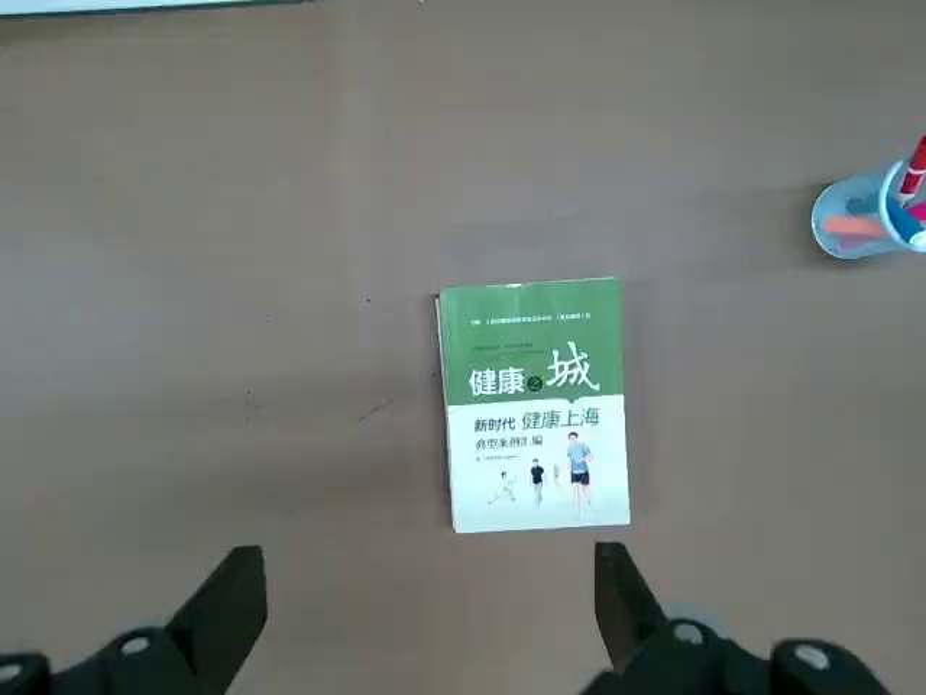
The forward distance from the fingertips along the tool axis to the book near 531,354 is 38.9 cm.
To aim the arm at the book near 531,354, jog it 7.1 cm right and 0.6 cm up.
